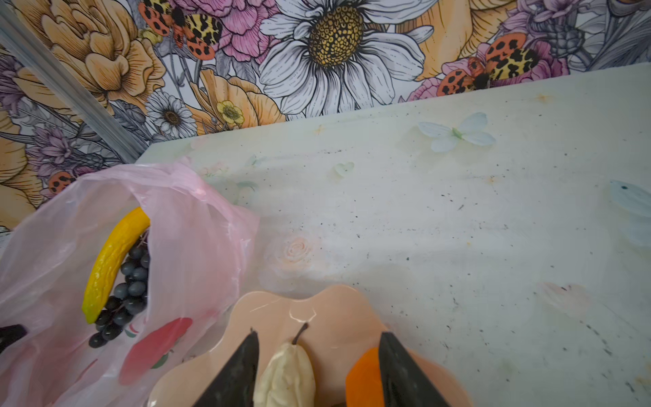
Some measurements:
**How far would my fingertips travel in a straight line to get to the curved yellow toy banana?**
About 0.330 meters.

